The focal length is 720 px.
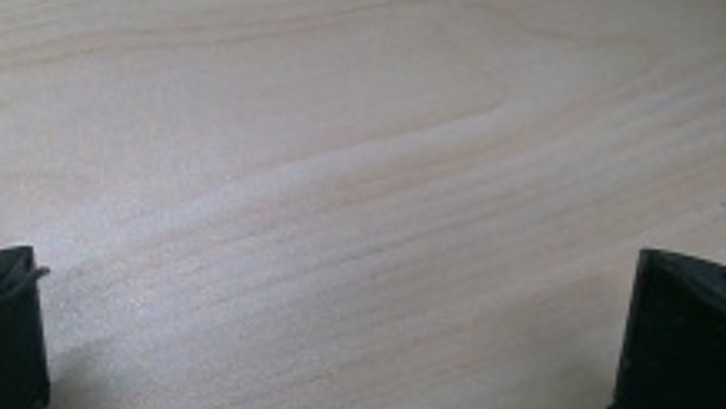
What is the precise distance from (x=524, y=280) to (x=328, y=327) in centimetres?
3.2

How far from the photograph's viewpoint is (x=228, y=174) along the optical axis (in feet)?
0.393

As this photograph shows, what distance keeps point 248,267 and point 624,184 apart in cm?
6.5

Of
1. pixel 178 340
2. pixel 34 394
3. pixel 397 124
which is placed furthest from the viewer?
pixel 397 124

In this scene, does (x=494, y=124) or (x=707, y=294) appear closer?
(x=707, y=294)

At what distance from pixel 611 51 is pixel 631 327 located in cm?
6.9

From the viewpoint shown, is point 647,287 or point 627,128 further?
point 627,128

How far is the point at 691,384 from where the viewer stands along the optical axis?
8.4 cm

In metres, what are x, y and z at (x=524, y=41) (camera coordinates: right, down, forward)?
(0.030, -0.031, 0.144)

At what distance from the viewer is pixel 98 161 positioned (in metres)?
0.118

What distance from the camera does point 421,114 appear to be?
5.18 inches

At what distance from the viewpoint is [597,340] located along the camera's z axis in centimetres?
11.2

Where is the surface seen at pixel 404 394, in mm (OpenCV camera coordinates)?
(6, 27, 103)

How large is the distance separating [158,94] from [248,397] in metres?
0.058

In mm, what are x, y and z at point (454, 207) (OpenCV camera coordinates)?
(15, 1, 122)

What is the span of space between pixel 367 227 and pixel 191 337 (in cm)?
3.3

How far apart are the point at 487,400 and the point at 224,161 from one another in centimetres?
5.7

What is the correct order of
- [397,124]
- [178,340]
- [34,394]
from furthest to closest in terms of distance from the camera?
[397,124] > [178,340] > [34,394]

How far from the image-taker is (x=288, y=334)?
10.6 cm

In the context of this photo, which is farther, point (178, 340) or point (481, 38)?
point (481, 38)

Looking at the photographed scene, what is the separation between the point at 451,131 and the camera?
130 millimetres

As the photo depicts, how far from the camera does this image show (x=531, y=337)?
11.1cm

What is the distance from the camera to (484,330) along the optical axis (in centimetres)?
11.0
